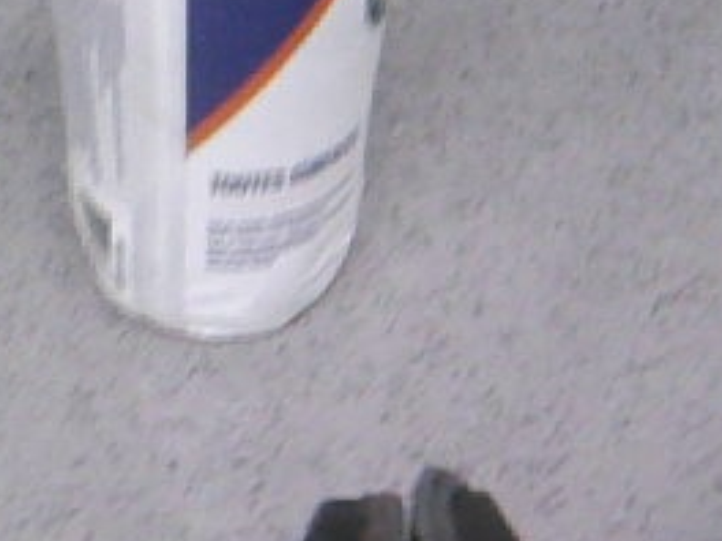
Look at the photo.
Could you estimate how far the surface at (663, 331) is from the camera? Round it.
14 inches
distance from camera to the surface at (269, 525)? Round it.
13 inches
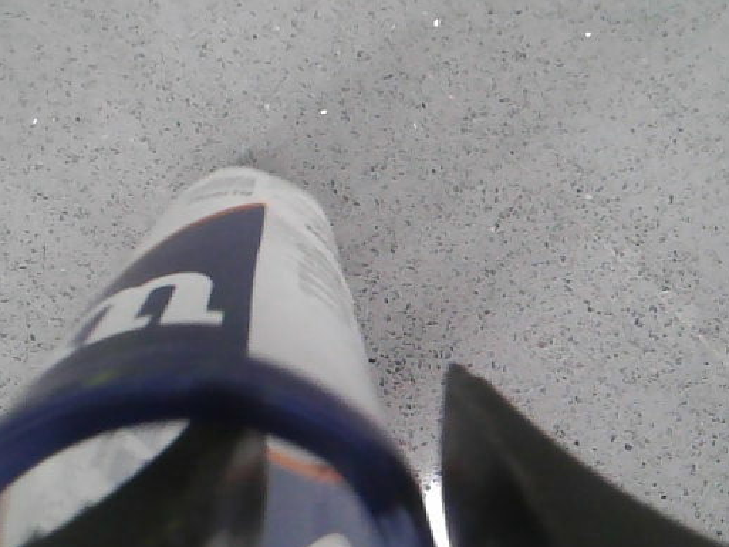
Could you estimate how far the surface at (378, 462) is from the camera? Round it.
4 inches
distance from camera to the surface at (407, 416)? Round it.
12 inches
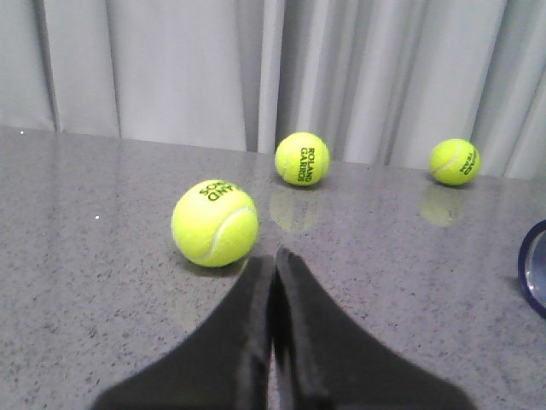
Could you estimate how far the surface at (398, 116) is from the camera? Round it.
27 inches
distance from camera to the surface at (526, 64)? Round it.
24 inches
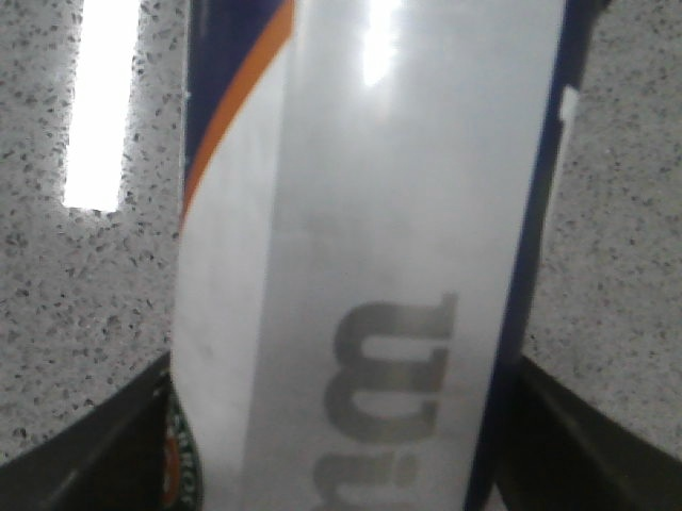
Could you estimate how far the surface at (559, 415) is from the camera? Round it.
3 inches
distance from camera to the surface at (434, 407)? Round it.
3 inches
